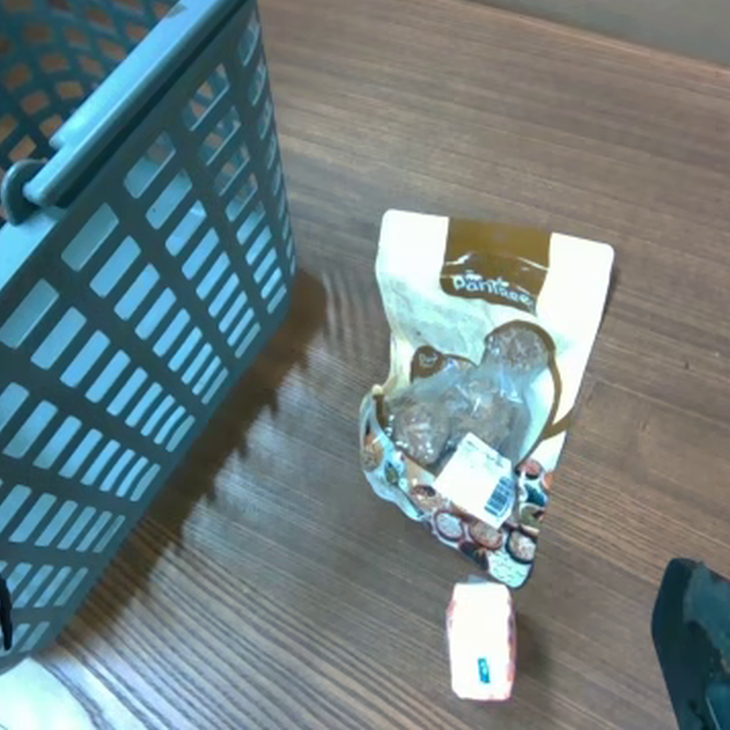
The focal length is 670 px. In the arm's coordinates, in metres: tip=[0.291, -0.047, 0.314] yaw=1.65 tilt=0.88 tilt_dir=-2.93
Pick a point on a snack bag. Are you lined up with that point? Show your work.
Snack bag: pixel (493, 289)
Going straight down, the gripper lands at: (404, 642)
Offset right in the picture ≈ 0.066 m
Offset up in the picture ≈ 0.209 m
Picture right, in the arm's axes = (cos(yaw), sin(yaw)) = (cos(1.65), sin(1.65)) = (-0.079, 0.997)
Picture up, in the arm's axes = (-sin(yaw), cos(yaw)) = (-0.997, -0.079)
Move = offset right × picture right + offset up × picture up = 0.066 × (-0.079, 0.997) + 0.209 × (-0.997, -0.079) = (-0.214, 0.049) m
Goal = tip + move = (0.291, -0.047) + (-0.214, 0.049) = (0.077, 0.002) m
Distance to move = √((-0.214)² + 0.049²) = 0.220 m
Lined up (within 0.02 m)? 0.220 ≥ 0.02, so no
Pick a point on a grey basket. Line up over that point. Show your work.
Grey basket: pixel (3, 416)
Going straight down, the gripper lands at: (404, 642)
Offset right in the picture ≈ -0.141 m
Offset up in the picture ≈ 0.074 m
Picture right, in the arm's axes = (cos(yaw), sin(yaw)) = (cos(1.65), sin(1.65)) = (-0.079, 0.997)
Picture up, in the arm's axes = (-sin(yaw), cos(yaw)) = (-0.997, -0.079)
Move = offset right × picture right + offset up × picture up = -0.141 × (-0.079, 0.997) + 0.074 × (-0.997, -0.079) = (-0.063, -0.146) m
Goal = tip + move = (0.291, -0.047) + (-0.063, -0.146) = (0.228, -0.193) m
Distance to move = √((-0.063)² + (-0.146)²) = 0.159 m
Lined up to begin with (within 0.02 m)? 0.159 ≥ 0.02, so no
